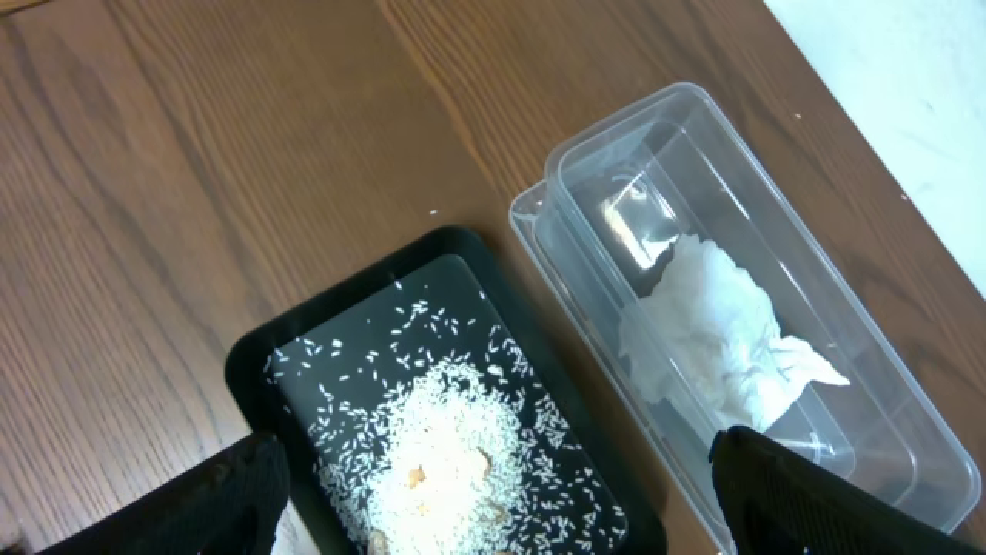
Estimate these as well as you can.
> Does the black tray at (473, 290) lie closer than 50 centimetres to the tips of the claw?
Yes.
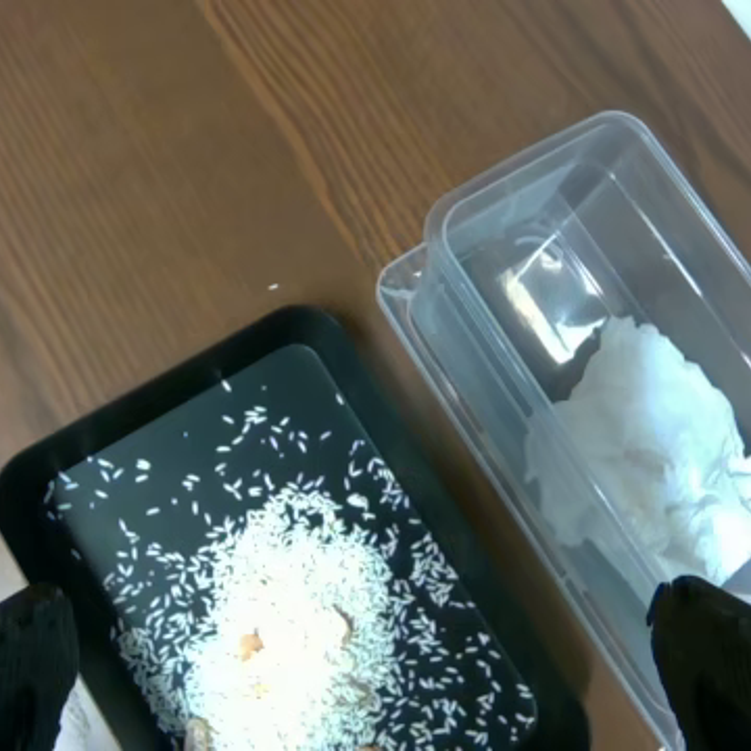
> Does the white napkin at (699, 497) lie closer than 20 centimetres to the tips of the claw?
No.
